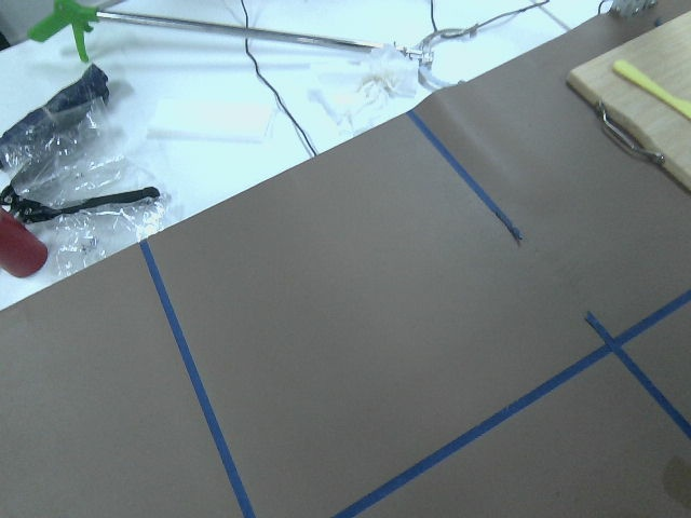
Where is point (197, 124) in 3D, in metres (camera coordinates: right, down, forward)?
(-0.260, -0.239, 0.875)

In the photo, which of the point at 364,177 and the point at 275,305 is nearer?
the point at 275,305

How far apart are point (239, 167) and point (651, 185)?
1.951 feet

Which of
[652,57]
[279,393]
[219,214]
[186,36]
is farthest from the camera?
[186,36]

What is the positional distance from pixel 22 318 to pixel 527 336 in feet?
1.934

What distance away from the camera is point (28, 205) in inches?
29.60

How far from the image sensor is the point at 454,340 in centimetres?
54.4

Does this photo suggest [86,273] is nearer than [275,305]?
No

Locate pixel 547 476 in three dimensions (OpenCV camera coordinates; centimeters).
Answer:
(19.0, 20.2, 47.2)

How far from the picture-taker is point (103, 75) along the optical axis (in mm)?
905

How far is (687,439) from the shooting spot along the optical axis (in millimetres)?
475

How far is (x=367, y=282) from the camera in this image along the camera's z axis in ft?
1.925

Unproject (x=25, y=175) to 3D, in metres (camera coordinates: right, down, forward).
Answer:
(-0.493, -0.133, 0.770)

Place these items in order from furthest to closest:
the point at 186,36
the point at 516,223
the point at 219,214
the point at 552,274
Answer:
the point at 186,36
the point at 219,214
the point at 516,223
the point at 552,274

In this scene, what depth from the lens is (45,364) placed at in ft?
1.884

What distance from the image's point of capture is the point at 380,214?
63.1 cm

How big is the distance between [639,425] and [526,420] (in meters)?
0.107

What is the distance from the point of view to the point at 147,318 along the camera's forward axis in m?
0.589

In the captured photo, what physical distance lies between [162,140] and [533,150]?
605 mm

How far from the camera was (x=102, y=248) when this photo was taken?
2.500ft

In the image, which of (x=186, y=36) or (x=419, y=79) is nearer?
(x=419, y=79)

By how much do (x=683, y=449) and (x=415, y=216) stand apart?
0.365 m

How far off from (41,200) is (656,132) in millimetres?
873
